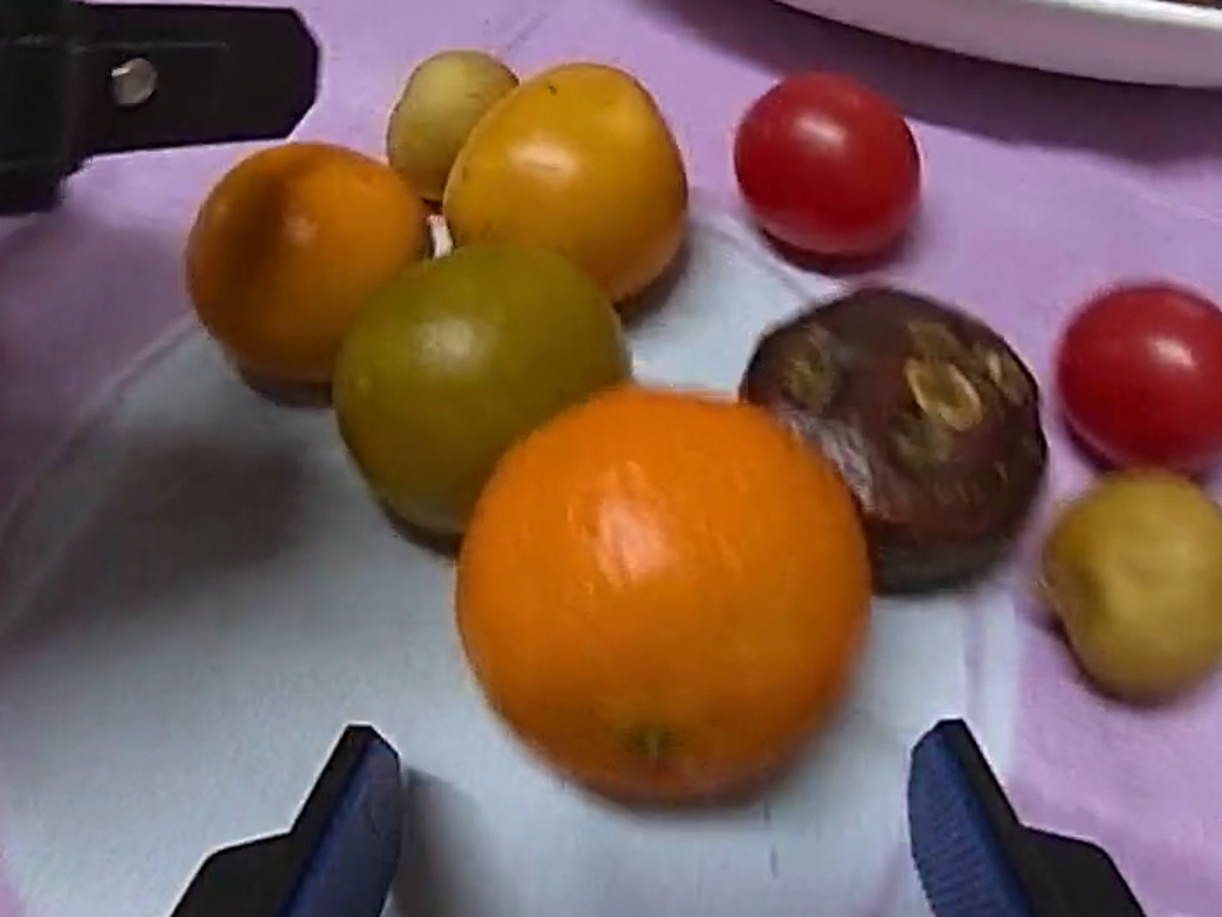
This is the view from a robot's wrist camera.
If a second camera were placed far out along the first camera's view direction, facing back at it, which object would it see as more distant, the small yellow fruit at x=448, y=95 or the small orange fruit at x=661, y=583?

the small orange fruit

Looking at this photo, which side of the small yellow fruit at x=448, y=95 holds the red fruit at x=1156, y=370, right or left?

right

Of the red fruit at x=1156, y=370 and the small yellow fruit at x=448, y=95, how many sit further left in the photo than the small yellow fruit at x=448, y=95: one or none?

none

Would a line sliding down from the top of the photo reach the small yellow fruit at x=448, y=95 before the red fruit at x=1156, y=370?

yes

